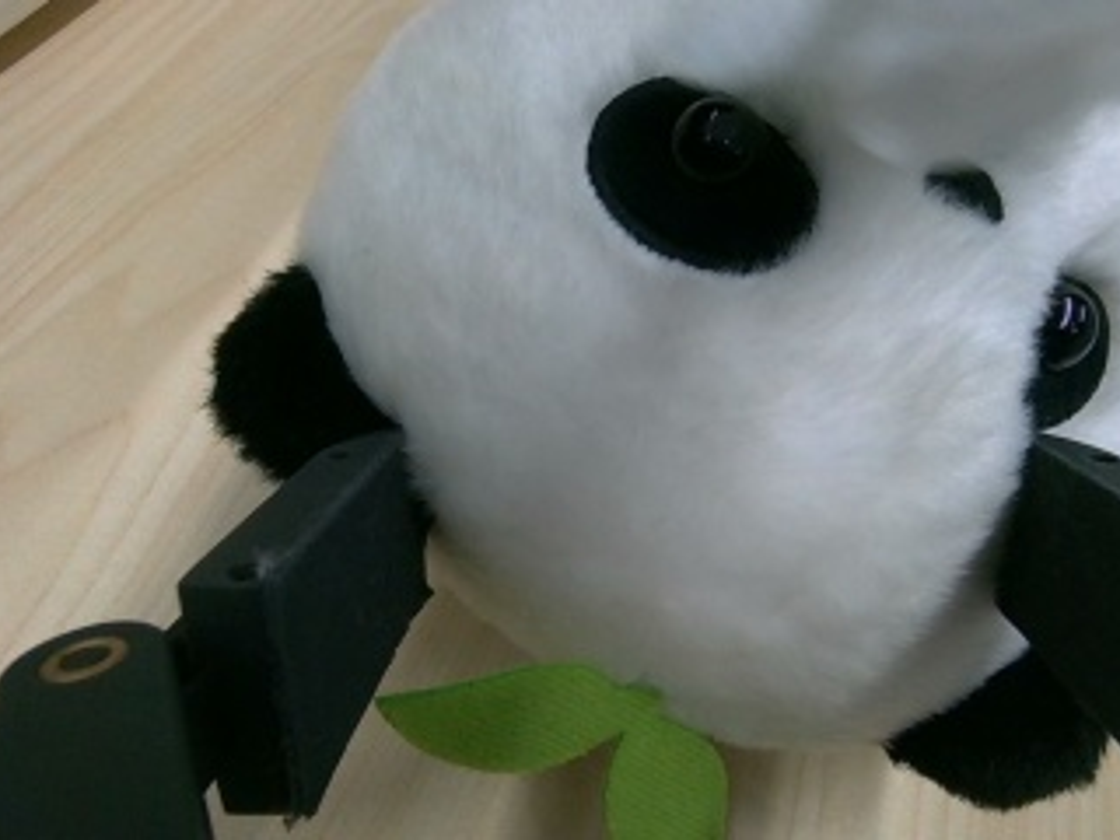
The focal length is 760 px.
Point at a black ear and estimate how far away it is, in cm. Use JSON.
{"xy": [288, 400], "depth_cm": 8.7}
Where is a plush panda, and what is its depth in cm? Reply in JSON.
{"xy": [747, 250], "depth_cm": 7.7}
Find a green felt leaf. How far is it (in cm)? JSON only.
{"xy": [512, 722], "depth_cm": 8.6}
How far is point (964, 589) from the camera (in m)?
0.083
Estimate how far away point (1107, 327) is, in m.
0.088
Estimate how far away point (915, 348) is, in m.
0.084
